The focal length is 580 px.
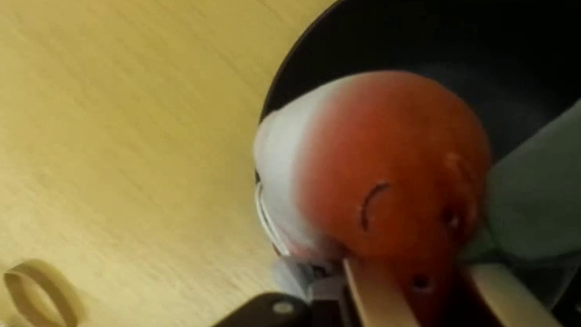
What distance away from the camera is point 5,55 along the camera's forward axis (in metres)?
0.352

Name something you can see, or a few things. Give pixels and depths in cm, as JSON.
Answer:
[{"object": "pan", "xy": [492, 28], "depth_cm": 27.8}, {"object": "toy", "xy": [398, 154], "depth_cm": 12.8}]

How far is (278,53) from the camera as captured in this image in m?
0.319

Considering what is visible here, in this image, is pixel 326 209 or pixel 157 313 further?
pixel 157 313

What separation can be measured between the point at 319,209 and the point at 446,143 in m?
0.033

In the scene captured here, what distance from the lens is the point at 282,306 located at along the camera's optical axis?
11.7cm

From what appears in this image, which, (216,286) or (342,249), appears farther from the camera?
(216,286)

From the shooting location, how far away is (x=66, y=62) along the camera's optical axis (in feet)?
1.132

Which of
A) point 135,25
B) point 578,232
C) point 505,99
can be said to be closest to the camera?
point 578,232

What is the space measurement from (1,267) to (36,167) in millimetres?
75

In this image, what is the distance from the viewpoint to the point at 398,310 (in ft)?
0.354

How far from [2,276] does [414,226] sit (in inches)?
13.33

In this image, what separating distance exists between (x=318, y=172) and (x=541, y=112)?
19.8 centimetres

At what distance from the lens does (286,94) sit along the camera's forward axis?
27.8 centimetres

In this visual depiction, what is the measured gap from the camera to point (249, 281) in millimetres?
343

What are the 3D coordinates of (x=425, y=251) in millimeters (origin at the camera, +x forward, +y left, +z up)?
(128, -30, -20)

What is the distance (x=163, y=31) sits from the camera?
33.0cm

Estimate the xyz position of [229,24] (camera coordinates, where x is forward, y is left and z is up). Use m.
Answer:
(0.322, 0.034, 0.077)
